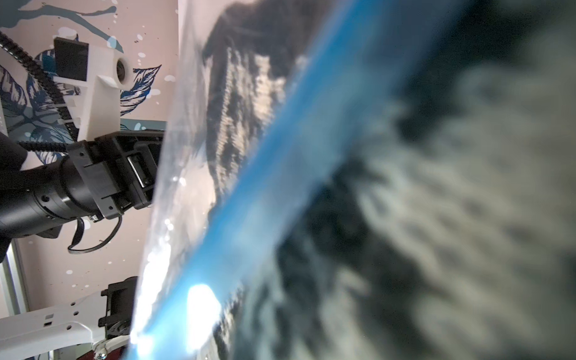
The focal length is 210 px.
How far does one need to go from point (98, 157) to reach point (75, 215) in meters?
0.069

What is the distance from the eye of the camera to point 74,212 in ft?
0.657

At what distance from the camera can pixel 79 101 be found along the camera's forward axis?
191 millimetres

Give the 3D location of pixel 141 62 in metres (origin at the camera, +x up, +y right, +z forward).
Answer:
(0.292, -0.391, 0.568)

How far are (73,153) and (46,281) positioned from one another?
0.703 meters

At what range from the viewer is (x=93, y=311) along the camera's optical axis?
0.361 metres

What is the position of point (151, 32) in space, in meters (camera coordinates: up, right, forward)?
(0.365, -0.360, 0.562)

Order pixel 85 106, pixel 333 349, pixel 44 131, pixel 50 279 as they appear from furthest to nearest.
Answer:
1. pixel 50 279
2. pixel 44 131
3. pixel 85 106
4. pixel 333 349

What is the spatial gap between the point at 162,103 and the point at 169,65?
100 millimetres

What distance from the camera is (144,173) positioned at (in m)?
0.193

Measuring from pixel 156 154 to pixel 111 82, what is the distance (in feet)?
0.232

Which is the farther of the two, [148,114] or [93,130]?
[148,114]

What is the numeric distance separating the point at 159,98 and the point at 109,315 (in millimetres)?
503

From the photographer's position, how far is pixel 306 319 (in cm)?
4.7

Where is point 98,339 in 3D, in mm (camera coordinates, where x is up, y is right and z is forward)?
(-238, -303, 341)

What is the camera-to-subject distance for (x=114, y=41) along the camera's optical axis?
0.529m

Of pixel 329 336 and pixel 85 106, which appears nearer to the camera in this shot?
pixel 329 336

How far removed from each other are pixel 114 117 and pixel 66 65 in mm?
47

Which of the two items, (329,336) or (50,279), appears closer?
(329,336)

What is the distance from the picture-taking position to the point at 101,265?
2.106ft

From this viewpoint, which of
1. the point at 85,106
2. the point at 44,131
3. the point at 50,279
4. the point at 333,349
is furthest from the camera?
the point at 50,279

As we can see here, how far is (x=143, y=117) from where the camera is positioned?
1.978 feet

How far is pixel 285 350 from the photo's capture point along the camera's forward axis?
2.46 inches
